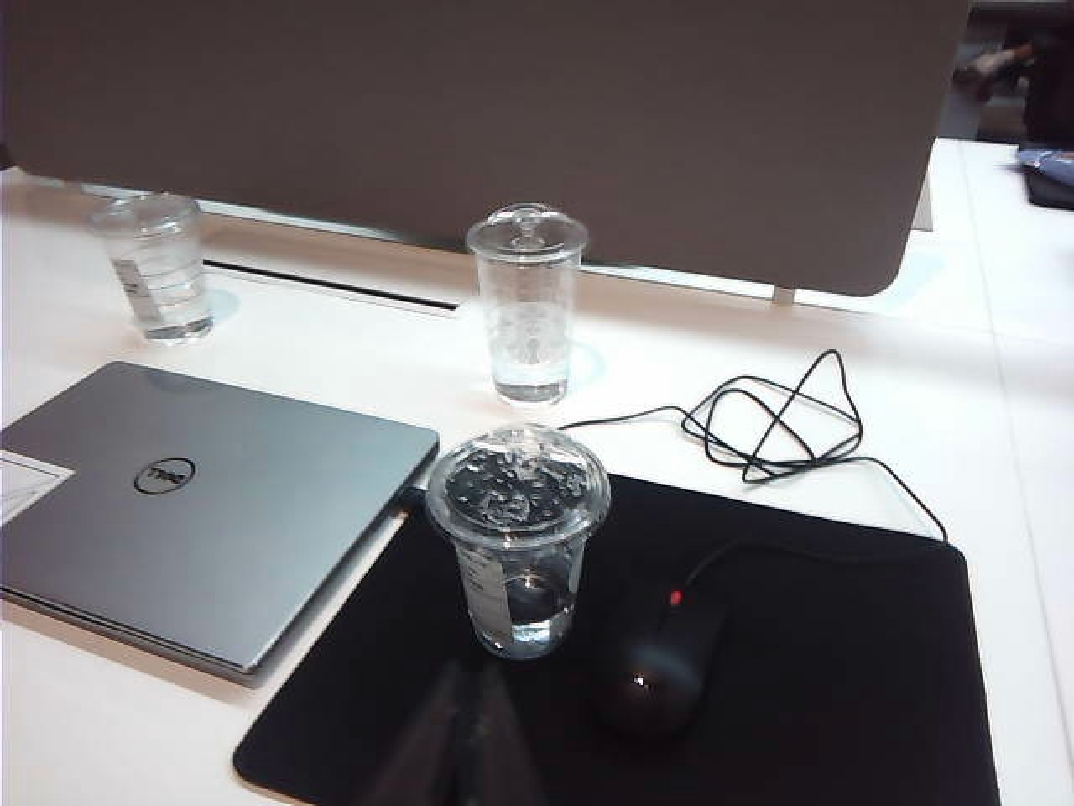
**If the robot must leave behind whichever item appears nearer the bottom of the photo, which of the laptop or the mouse does it take?
A) the mouse
B) the laptop**
B

**If a strip of tape covers one side edge of the picture far enough to hide the laptop but not the cup, which edge is it on: right or left?
A) left
B) right**
A

**Reading the image line by line, starting at the top like a page of text, which of the mouse or the laptop comes later?
A) the mouse
B) the laptop**
A

